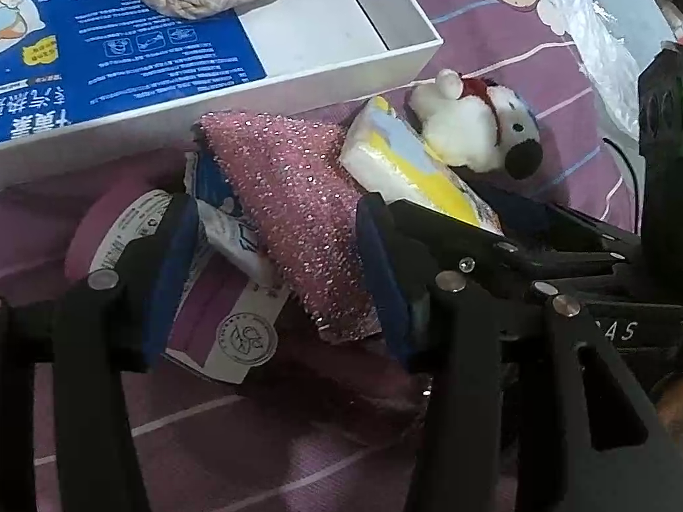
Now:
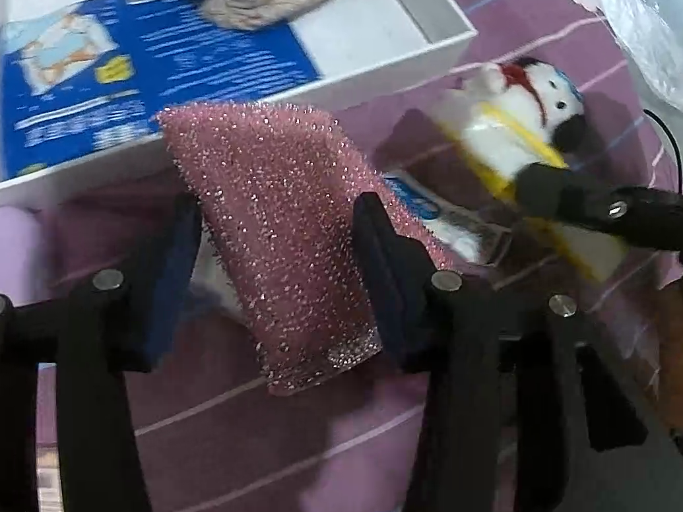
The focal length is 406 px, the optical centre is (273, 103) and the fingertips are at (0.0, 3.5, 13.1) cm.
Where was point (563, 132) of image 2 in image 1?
[516, 155]
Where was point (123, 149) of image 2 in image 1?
[38, 139]
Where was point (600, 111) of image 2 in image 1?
[557, 137]
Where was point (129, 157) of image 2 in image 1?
[43, 148]
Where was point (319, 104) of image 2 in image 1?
[261, 106]
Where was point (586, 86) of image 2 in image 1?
[547, 112]
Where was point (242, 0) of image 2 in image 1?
out of view
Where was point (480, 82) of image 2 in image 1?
[435, 86]
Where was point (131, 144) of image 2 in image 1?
[48, 135]
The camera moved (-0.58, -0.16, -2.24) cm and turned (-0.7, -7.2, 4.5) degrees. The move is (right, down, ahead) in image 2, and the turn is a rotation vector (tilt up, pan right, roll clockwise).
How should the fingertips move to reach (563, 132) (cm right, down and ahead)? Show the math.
Same point in image 1: (516, 155)
Lens distortion: too large to triangulate
Depth by eye ≈ 18.6 cm
Right of the camera ≈ 16.3 cm
Down from the camera ≈ 1.7 cm
From the fingertips = (right, down, depth) − fingertips = (16.3, 1.7, 18.6) − (0.0, 3.5, 13.1) = (16.3, -1.8, 5.5) cm
Would the fingertips close on that exact spot? no
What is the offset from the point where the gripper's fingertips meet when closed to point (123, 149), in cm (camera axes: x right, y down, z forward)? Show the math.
Same point in image 1: (38, 139)
Lens distortion: too large to triangulate
Depth by eye ≈ 15.3 cm
Right of the camera ≈ -6.0 cm
Down from the camera ≈ 1.8 cm
From the fingertips = (right, down, depth) − fingertips = (-6.0, 1.8, 15.3) − (0.0, 3.5, 13.1) = (-6.0, -1.7, 2.2) cm
Would the fingertips close on that exact spot? no
